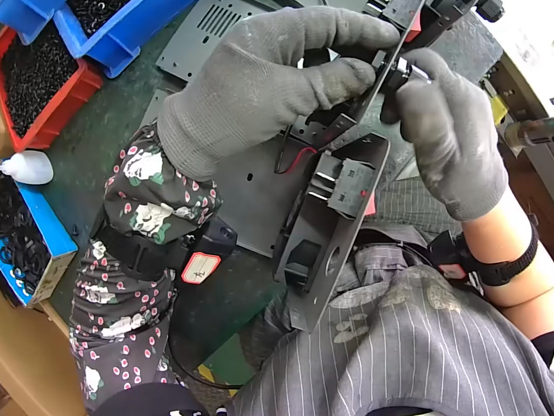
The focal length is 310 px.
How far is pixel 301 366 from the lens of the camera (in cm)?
21.5

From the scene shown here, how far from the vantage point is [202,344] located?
32.9 cm

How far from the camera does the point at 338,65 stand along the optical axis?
0.150 metres

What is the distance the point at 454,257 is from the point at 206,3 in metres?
0.382

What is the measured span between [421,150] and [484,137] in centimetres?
5.3

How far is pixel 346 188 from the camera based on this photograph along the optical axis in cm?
15.5

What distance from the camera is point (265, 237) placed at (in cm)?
31.4

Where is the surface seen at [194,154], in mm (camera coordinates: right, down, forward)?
(-47, -29, 168)

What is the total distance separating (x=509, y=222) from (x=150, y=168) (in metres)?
0.261

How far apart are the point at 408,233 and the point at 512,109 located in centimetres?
27.4

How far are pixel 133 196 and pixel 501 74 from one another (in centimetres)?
49.4

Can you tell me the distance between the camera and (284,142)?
293mm

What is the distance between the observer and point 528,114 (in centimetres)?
35.0

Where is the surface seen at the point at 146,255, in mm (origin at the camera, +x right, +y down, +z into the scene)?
(-91, 34, 200)

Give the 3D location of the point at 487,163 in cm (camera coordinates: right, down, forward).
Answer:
(13.8, -2.8, 16.9)

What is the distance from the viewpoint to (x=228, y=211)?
310 mm

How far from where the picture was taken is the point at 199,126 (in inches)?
6.26

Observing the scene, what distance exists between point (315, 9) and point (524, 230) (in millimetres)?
250
